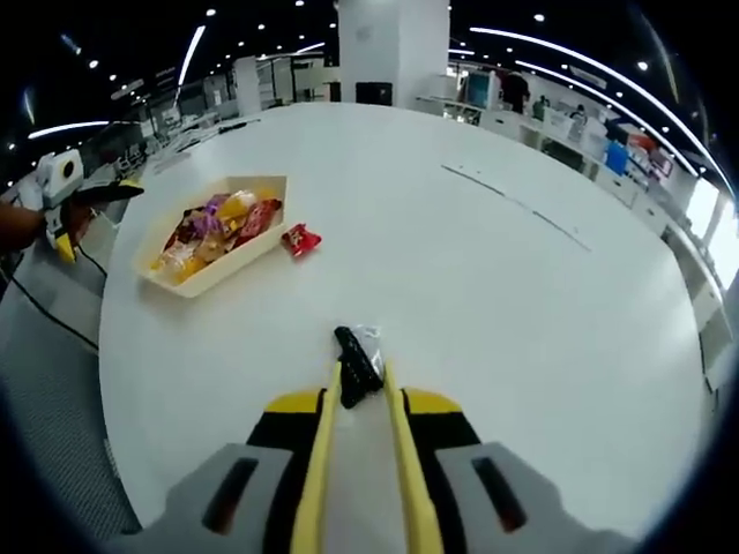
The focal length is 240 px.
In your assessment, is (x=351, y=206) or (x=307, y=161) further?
(x=307, y=161)

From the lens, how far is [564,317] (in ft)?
0.547

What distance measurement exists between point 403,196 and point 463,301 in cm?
17.3

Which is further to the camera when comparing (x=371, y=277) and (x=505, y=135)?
(x=505, y=135)

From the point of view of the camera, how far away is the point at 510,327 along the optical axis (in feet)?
0.543

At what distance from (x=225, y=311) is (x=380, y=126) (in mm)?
681

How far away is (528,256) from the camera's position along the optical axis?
8.74 inches

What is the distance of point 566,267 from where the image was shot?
212 mm

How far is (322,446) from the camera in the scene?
0.064 meters

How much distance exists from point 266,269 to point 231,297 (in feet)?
0.136

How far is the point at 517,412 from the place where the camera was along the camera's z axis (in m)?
0.120

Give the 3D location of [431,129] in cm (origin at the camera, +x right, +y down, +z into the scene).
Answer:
(20.2, -46.9, 61.3)

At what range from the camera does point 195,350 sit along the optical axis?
0.500 feet

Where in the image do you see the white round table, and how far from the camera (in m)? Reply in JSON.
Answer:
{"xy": [497, 287], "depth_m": 0.193}

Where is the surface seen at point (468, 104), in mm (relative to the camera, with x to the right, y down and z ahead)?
(991, -1720, 1700)

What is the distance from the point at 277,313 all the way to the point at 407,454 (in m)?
0.146

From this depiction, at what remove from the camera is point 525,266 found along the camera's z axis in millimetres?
212

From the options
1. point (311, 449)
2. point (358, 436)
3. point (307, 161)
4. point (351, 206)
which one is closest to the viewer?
point (311, 449)
